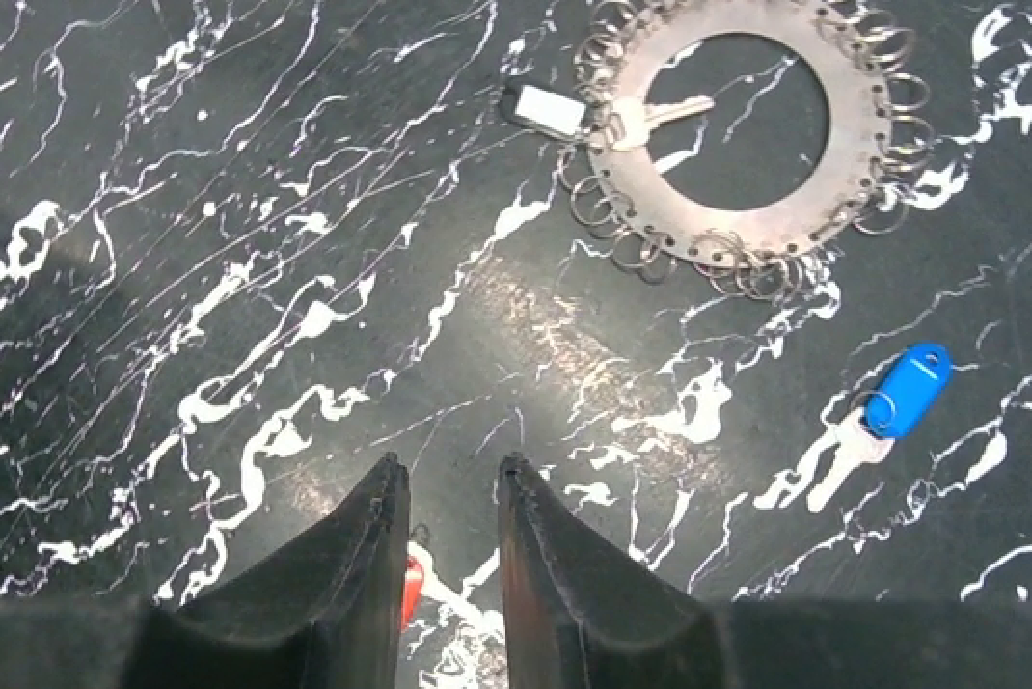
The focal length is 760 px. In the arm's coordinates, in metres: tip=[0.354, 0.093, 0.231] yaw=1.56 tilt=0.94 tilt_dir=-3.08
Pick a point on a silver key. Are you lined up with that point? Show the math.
Silver key: pixel (859, 448)
Going straight down, the gripper lands at: (499, 444)
Offset right in the picture ≈ 0.165 m
Offset up in the picture ≈ -0.001 m
Picture right, in the arm's axes = (cos(yaw), sin(yaw)) = (cos(1.56), sin(1.56)) = (0.011, 1.000)
Picture up, in the arm's axes = (-sin(yaw), cos(yaw)) = (-1.000, 0.011)
Move = offset right · picture right + offset up · picture up = 0.165 · (0.011, 1.000) + (-0.001) · (-1.000, 0.011) = (0.003, 0.165) m
Target = tip + move = (0.354, 0.093) + (0.003, 0.165) = (0.357, 0.258) m
Distance to move = √(0.003² + 0.165²) = 0.165 m
Lined up (within 0.02 m)? 0.165 ≥ 0.02, so no
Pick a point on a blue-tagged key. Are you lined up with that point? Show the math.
Blue-tagged key: pixel (911, 386)
Going straight down, the gripper lands at: (499, 444)
Offset right in the picture ≈ 0.187 m
Offset up in the picture ≈ 0.027 m
Picture right, in the arm's axes = (cos(yaw), sin(yaw)) = (cos(1.56), sin(1.56)) = (0.011, 1.000)
Picture up, in the arm's axes = (-sin(yaw), cos(yaw)) = (-1.000, 0.011)
Move = offset right · picture right + offset up · picture up = 0.187 · (0.011, 1.000) + 0.027 · (-1.000, 0.011) = (-0.025, 0.187) m
Target = tip + move = (0.354, 0.093) + (-0.025, 0.187) = (0.329, 0.280) m
Distance to move = √((-0.025)² + 0.187²) = 0.189 m
Lined up (within 0.02 m)? 0.189 ≥ 0.02, so no
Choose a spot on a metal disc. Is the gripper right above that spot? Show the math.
Metal disc: pixel (791, 16)
Going straight down, the gripper lands at: (499, 444)
Offset right in the picture ≈ 0.139 m
Offset up in the picture ≈ 0.204 m
Picture right, in the arm's axes = (cos(yaw), sin(yaw)) = (cos(1.56), sin(1.56)) = (0.011, 1.000)
Picture up, in the arm's axes = (-sin(yaw), cos(yaw)) = (-1.000, 0.011)
Move = offset right · picture right + offset up · picture up = 0.139 · (0.011, 1.000) + 0.204 · (-1.000, 0.011) = (-0.202, 0.141) m
Target = tip + move = (0.354, 0.093) + (-0.202, 0.141) = (0.152, 0.234) m
Distance to move = √((-0.202)² + 0.141²) = 0.246 m
Lined up (within 0.02 m)? 0.246 ≥ 0.02, so no
